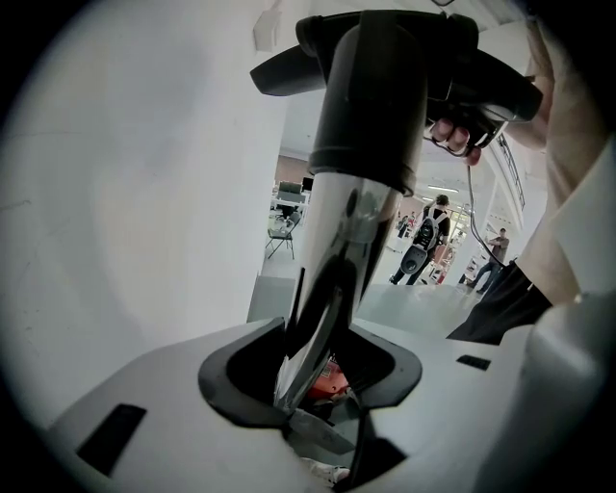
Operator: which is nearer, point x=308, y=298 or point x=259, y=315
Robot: point x=308, y=298
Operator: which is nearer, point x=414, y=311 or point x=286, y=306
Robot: point x=286, y=306
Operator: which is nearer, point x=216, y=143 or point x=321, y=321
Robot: point x=321, y=321
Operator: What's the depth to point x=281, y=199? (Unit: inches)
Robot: 149.2 inches
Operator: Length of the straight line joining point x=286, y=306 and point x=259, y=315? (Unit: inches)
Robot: 10.3 inches
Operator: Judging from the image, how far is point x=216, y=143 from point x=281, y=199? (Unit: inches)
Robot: 148.6 inches
